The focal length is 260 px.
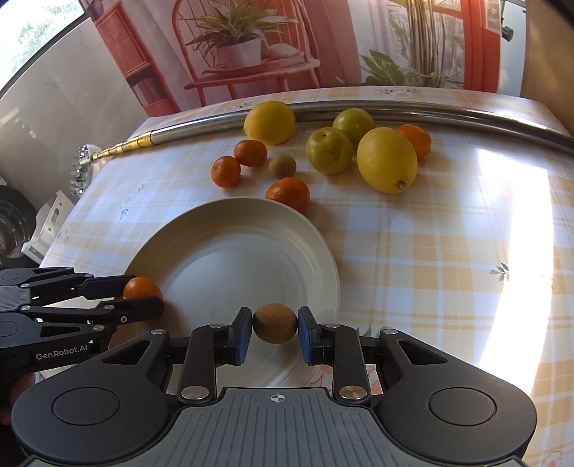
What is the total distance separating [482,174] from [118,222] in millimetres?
457

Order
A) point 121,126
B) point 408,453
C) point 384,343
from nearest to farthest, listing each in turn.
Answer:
point 408,453 → point 384,343 → point 121,126

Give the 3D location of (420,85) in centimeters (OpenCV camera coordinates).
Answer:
(37.5, -42.9, 52.0)

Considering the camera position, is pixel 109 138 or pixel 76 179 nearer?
pixel 76 179

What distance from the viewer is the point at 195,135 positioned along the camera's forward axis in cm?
40.1

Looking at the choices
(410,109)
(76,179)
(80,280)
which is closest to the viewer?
(80,280)

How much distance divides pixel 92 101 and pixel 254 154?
4.076 ft

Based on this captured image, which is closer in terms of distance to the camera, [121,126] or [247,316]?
[247,316]

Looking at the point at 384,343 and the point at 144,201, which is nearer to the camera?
the point at 384,343

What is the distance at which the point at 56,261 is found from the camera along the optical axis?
1.137 ft

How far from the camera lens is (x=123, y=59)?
0.689 metres

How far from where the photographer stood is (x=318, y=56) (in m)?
0.580

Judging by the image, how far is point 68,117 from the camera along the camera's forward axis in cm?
90.9

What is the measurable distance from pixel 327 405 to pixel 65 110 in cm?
151.3

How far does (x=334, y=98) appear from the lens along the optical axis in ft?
1.185

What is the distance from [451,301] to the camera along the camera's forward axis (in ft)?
0.525

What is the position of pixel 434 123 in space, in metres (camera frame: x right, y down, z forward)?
(0.194, -0.157, 0.257)

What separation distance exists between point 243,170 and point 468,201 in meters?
0.246

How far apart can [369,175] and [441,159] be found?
0.104 m

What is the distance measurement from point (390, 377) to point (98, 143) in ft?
4.950

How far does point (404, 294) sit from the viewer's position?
0.176 meters

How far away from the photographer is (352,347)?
81 millimetres

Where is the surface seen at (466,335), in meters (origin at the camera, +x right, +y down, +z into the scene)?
(0.132, 0.057, 0.143)
